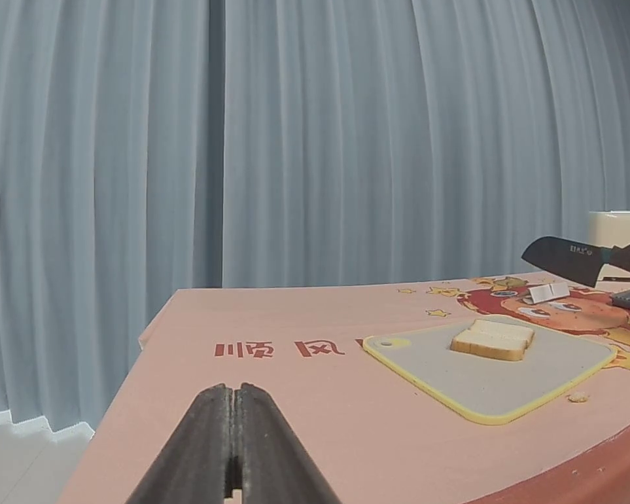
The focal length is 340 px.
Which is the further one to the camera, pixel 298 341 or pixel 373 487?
pixel 298 341

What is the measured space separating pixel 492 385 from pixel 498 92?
1.51m

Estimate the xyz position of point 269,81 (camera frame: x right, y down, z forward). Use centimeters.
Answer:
(-14.1, -60.4, 112.2)

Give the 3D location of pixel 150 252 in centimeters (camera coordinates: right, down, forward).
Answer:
(-54.9, 0.8, 106.7)

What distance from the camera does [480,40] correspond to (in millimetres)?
1357

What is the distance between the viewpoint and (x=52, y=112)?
91.7 centimetres

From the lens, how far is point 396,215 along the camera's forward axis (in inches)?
51.26

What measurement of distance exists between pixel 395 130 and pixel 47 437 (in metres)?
1.82

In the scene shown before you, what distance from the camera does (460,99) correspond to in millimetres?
1350

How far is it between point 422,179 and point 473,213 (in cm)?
27.4

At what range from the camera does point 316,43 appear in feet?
3.88

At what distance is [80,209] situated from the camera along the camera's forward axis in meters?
1.00

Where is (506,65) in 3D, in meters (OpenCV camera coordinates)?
(0.924, -0.809, 1.399)

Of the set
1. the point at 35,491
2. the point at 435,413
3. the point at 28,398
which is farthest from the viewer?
the point at 28,398

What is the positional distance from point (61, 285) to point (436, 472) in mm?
1279

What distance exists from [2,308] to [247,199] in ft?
3.38

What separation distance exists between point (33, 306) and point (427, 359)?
1.30 metres

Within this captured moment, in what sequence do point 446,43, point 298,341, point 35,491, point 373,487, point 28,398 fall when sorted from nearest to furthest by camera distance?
point 373,487 < point 298,341 < point 35,491 < point 28,398 < point 446,43

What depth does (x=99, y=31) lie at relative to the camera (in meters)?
0.91

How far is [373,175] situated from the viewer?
1.29 meters

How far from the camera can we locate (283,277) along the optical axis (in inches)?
47.11

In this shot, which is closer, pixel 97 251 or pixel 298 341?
pixel 298 341

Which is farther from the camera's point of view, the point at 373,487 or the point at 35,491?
the point at 35,491
